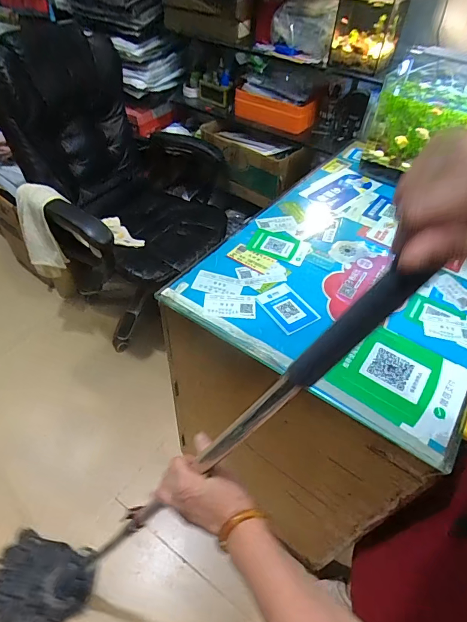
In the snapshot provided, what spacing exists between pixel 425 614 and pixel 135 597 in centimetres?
85.0

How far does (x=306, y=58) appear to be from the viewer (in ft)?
3.885

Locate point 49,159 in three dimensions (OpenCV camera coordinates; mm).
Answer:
(-643, -530, 1300)

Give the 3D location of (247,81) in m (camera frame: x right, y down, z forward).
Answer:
(0.053, -0.868, 1.404)

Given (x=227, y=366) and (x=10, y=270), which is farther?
(x=10, y=270)

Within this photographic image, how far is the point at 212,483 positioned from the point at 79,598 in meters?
0.909

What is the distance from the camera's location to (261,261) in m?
0.747

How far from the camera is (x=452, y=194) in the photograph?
18.6 centimetres

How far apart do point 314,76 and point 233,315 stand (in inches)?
40.16

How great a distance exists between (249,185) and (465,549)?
1397mm

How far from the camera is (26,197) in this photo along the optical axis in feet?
3.967

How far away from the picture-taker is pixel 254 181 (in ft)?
5.071

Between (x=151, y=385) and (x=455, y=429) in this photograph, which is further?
(x=151, y=385)

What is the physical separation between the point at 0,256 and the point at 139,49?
1274mm

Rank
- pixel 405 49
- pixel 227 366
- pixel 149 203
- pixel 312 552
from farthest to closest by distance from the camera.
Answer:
pixel 149 203, pixel 405 49, pixel 312 552, pixel 227 366

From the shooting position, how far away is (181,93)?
1593 mm

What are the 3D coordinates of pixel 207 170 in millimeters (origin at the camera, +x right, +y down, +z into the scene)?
(-114, -618, 1630)

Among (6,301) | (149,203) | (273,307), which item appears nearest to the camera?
(273,307)

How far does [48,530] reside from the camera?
1142 millimetres

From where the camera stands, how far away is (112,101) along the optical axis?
144.8 cm

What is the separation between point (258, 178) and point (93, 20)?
0.880 meters

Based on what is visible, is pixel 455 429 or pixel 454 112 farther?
pixel 454 112

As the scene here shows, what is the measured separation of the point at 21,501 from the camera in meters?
1.172
